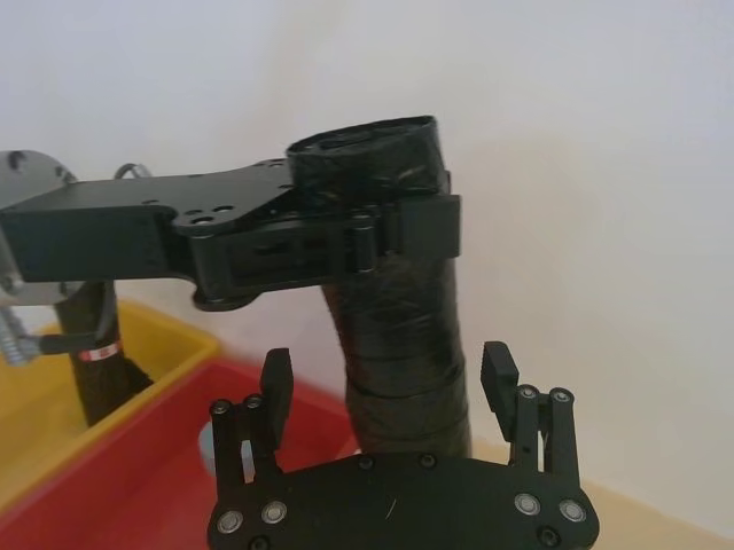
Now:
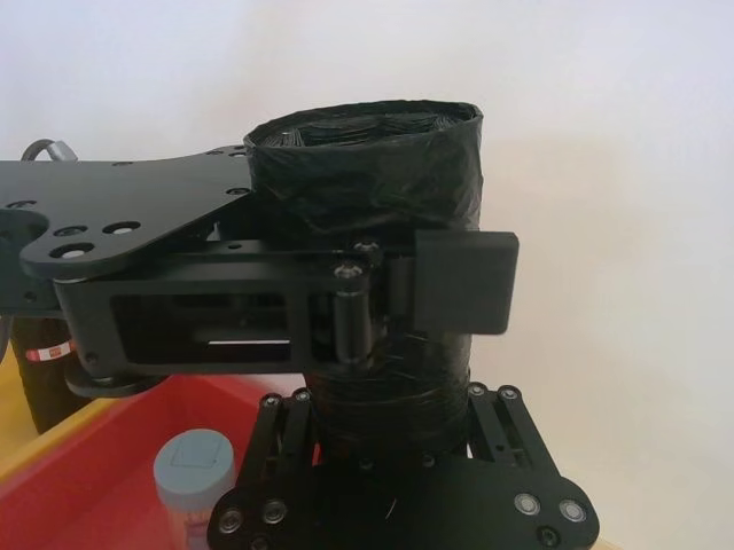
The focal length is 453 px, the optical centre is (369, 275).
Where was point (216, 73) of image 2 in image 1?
[234, 103]
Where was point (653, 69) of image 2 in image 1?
[584, 81]
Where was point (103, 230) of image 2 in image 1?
[213, 211]
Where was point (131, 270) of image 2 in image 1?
[235, 231]
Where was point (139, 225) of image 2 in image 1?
[233, 207]
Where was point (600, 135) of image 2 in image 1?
[550, 135]
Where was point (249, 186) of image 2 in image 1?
[291, 183]
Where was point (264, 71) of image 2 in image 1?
[275, 99]
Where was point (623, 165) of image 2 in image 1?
[571, 157]
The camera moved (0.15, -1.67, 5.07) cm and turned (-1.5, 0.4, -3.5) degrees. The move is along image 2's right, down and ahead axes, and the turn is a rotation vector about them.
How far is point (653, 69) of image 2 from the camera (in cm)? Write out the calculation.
Same point in image 1: (584, 81)
Lens distortion: small
Corrected for the turn = (584, 81) rotated by (1.5, -0.4, 3.5) degrees = (594, 81)
Parallax in x = 594 - 653 = -59 px
Pixels from centre = 594 - 369 = 225 px
Depth = (focal length × move right - pixels from centre × move ahead) / parallax = (453 × 0.15 - 225 × 5.07) / (-59) = (67.95 - 1140.75) / (-59) = -1072.8 / (-59) = 18.2 cm
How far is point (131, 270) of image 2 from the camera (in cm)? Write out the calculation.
Same point in image 1: (235, 231)
Lens distortion: small
Corrected for the turn = (235, 231) rotated by (1.5, -0.4, 3.5) degrees = (234, 211)
Parallax in x = 234 - 131 = 103 px
Pixels from centre = 234 - 369 = -135 px
Depth = (focal length × move right - pixels from centre × move ahead) / parallax = (453 × 0.15 - (-135) × 5.07) / 103 = (67.95 - (-684.45)) / 103 = 752.4 / 103 = 7.3 cm
